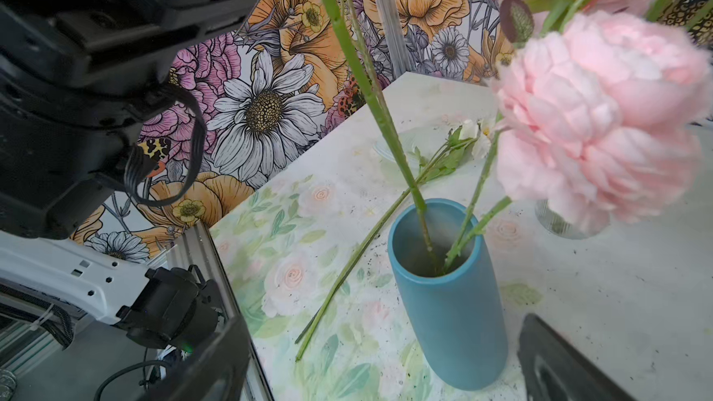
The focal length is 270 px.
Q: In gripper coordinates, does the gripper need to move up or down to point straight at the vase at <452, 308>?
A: Down.
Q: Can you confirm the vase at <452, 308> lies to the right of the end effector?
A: Yes.
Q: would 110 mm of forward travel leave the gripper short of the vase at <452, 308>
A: No.
